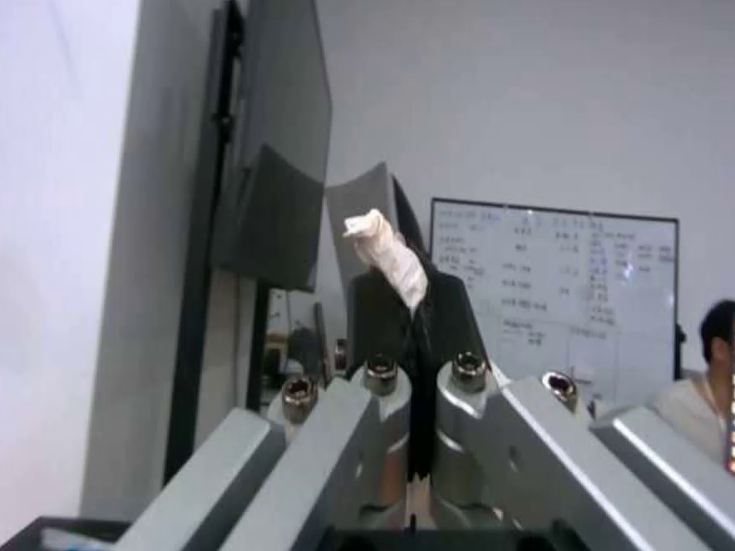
Compared with the point at (191, 110), the point at (666, 243) is farther from the lens by 2128mm.
From where the picture was taken, the point at (107, 476) is about 715mm away.
The depth of the point at (70, 74) is 677mm.
In this image, the depth of the point at (118, 429) is roughly 733mm.
The point at (130, 401) is at a depth of 756mm.
Looking through the camera, the point at (120, 351) is about 718mm away.
In the real scene, the point at (118, 429) and the point at (666, 243) are separated by 3529mm, point to point.
